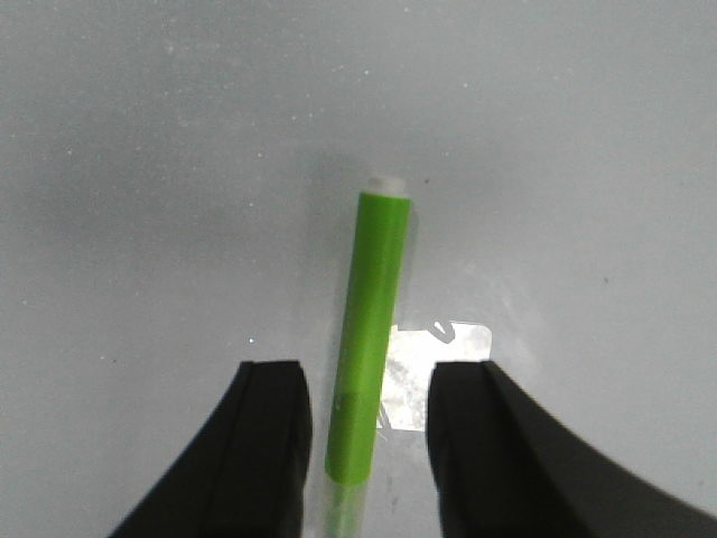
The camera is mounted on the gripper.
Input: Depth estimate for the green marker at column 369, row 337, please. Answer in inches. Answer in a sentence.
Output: The green marker at column 369, row 337 is at a depth of 6.7 inches.
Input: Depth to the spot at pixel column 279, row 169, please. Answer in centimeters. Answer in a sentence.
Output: The distance between the lens and the spot at pixel column 279, row 169 is 17.4 centimeters.
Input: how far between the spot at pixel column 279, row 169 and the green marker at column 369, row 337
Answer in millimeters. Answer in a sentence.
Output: In the real scene, the spot at pixel column 279, row 169 and the green marker at column 369, row 337 are separated by 60 millimeters, point to point.
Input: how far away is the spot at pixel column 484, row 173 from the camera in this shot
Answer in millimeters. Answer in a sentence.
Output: Seen from the camera, the spot at pixel column 484, row 173 lies at a depth of 176 millimeters.
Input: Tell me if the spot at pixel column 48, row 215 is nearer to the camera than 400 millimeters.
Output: Yep.
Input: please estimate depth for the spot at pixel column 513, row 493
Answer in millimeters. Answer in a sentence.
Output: The distance from the camera to the spot at pixel column 513, row 493 is 78 millimeters.
